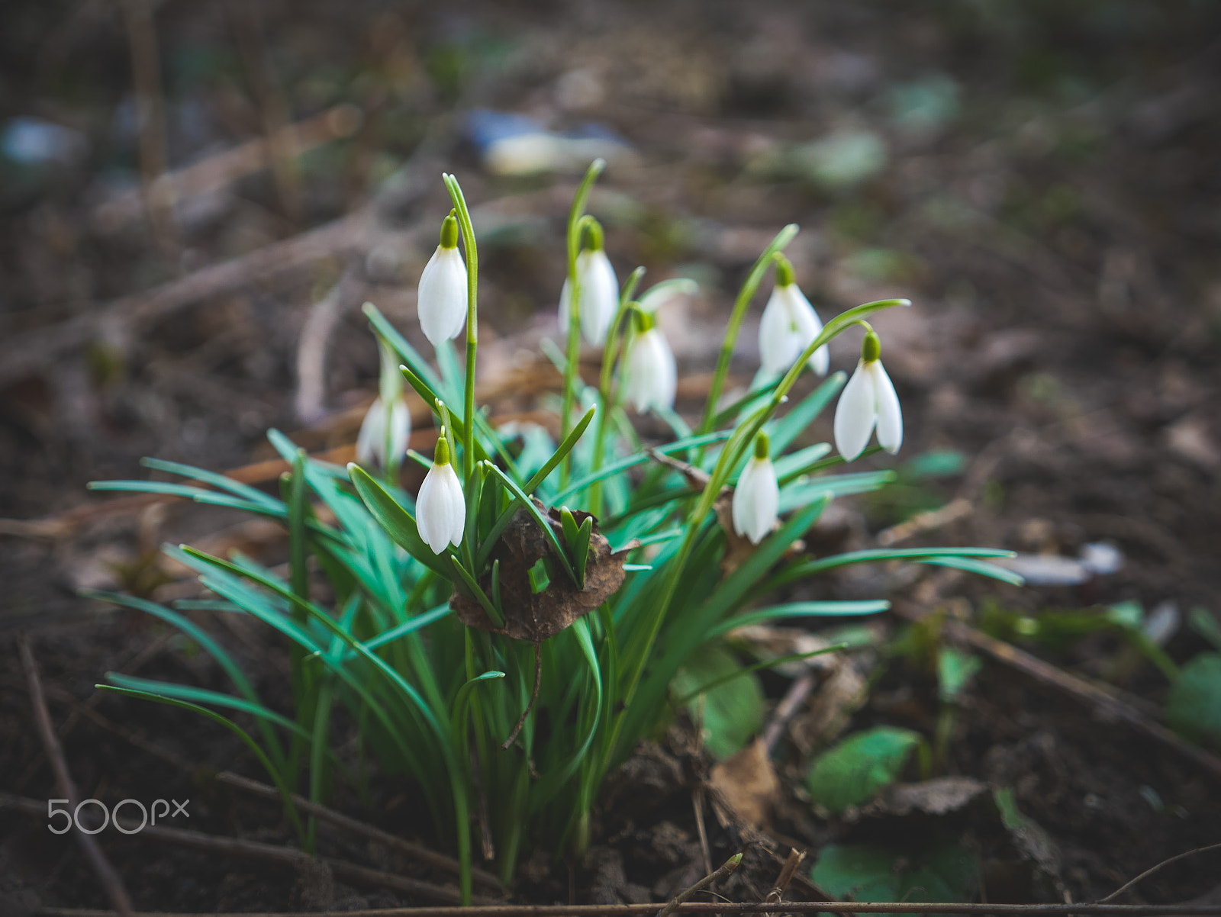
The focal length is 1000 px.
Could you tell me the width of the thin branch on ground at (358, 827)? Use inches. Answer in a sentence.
The thin branch on ground at (358, 827) has a width of 0.1 inches.
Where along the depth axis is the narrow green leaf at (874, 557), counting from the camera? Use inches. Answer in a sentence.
The range from the camera to the narrow green leaf at (874, 557) is 9.3 inches.
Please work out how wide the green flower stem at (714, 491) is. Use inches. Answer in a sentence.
To fit around the green flower stem at (714, 491), the fingers should spread 0.1 inches.
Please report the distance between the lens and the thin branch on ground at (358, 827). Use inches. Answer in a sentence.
The range from the camera to the thin branch on ground at (358, 827) is 9.1 inches.
